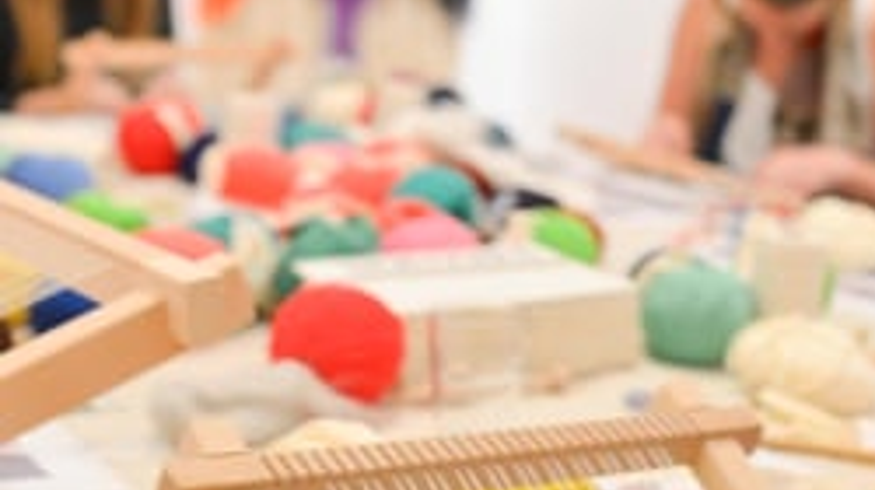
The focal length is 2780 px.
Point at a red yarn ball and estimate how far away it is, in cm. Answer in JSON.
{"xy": [341, 337], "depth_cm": 180.0}
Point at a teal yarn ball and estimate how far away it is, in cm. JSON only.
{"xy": [694, 313], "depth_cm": 199.7}
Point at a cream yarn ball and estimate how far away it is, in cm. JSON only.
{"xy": [806, 365], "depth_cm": 189.3}
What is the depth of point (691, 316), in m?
1.999
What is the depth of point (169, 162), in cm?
262.2
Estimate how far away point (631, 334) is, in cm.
199.3
